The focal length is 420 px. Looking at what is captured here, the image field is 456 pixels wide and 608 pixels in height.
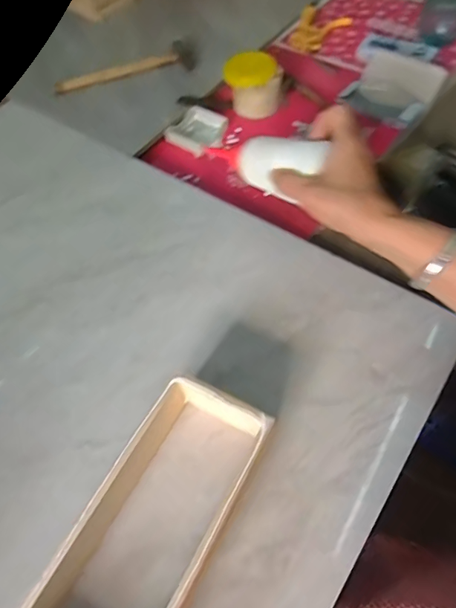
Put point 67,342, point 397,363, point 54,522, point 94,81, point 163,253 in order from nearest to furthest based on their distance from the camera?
point 54,522
point 397,363
point 67,342
point 163,253
point 94,81

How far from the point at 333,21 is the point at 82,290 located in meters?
0.726

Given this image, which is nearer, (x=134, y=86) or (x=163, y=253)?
(x=163, y=253)

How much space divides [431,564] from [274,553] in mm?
158

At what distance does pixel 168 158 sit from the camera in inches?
26.30

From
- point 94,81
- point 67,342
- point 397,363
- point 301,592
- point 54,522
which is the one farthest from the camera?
point 94,81

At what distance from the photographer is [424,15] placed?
791mm

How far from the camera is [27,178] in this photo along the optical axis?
1.977ft

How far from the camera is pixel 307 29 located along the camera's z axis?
2.588ft

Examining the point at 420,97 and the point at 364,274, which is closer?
the point at 364,274

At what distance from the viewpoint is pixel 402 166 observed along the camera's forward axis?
49.8 centimetres

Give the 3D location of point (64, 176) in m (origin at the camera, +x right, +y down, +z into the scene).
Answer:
(-0.237, -0.184, 0.608)

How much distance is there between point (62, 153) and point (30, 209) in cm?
10.9

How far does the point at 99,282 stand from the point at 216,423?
8.99 inches

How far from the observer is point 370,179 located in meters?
0.386

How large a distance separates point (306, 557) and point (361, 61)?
0.767m

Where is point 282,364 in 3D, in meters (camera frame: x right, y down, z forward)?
(0.058, 0.065, 0.449)

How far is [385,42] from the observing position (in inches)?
29.09

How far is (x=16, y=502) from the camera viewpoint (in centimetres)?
39.3

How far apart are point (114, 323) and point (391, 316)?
0.312 m

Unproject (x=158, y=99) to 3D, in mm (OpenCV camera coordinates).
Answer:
(-121, -358, 736)

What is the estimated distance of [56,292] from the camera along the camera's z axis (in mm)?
510
